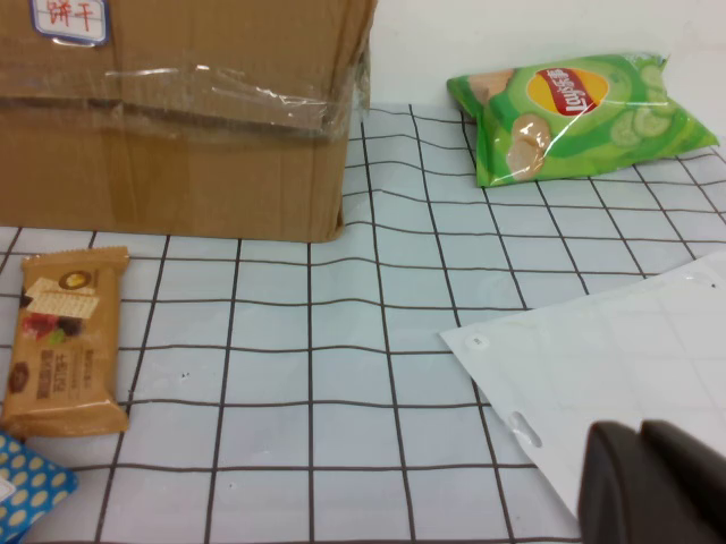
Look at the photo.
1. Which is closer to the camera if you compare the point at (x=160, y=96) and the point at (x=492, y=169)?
the point at (x=160, y=96)
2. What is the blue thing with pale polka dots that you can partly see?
Part of a packet or wrapper
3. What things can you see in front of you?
A cardboard box, a green Lay's chips bag, a brown snack packet, part of a blue dotted item, and a white sheet on a white surface with a dark grid.
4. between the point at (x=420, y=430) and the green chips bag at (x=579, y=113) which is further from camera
the green chips bag at (x=579, y=113)
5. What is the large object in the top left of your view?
A taped cardboard box
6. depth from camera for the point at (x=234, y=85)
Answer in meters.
0.350 meters
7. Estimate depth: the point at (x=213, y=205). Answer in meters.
0.412 meters
